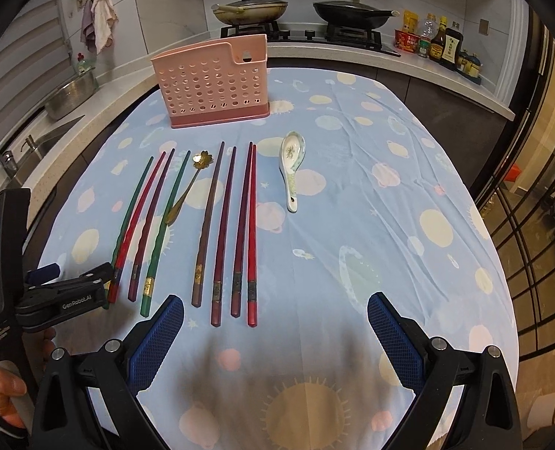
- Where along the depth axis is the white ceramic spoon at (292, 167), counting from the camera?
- About 27.2 cm
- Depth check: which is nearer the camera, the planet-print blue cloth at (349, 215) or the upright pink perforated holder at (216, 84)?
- The planet-print blue cloth
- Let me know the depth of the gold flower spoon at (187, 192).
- About 26.2 cm
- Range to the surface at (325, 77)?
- About 47.2 cm
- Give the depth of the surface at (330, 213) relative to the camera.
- About 23.6 cm
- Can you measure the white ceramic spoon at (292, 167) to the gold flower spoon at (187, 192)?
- About 13.1 cm
